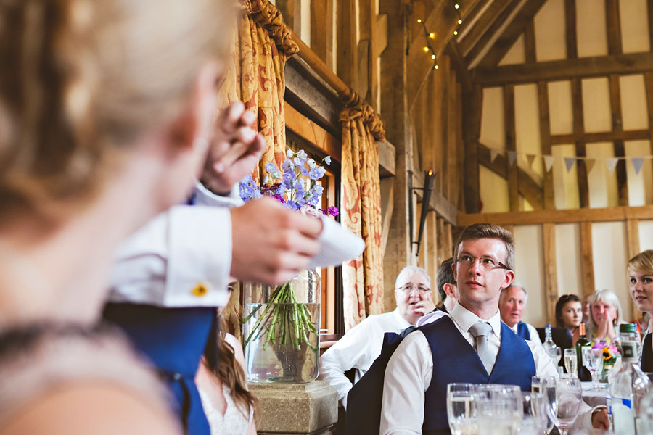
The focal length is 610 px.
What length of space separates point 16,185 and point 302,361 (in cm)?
182

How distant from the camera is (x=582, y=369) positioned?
3.76 meters

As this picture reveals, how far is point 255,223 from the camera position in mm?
553

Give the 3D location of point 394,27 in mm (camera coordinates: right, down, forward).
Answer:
(632, -1775, 5727)

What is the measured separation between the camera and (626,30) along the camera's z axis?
8984 millimetres

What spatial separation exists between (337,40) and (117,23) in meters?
4.78

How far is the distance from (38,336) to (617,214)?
29.3 feet

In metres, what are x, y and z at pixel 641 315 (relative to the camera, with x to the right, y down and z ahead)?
(3.99, 1.25, 7.79)

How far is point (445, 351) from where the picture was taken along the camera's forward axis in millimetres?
2049

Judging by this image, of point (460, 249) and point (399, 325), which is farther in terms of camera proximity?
point (399, 325)

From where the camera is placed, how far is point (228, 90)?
245cm

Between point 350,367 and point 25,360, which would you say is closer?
point 25,360

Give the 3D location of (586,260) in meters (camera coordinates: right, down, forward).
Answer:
(3.53, 0.59, 8.34)

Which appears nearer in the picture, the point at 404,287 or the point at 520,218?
the point at 404,287

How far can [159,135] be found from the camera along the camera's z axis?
0.31 m

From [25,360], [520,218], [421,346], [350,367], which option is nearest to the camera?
[25,360]

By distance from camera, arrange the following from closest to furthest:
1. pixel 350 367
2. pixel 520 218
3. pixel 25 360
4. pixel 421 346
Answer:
pixel 25 360, pixel 421 346, pixel 350 367, pixel 520 218

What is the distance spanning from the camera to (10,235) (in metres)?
0.27

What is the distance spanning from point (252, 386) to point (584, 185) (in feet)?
25.5

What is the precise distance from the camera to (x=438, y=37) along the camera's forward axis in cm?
591

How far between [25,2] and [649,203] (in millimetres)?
9344

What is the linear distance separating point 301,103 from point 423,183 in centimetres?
321

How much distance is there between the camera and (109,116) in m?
0.27
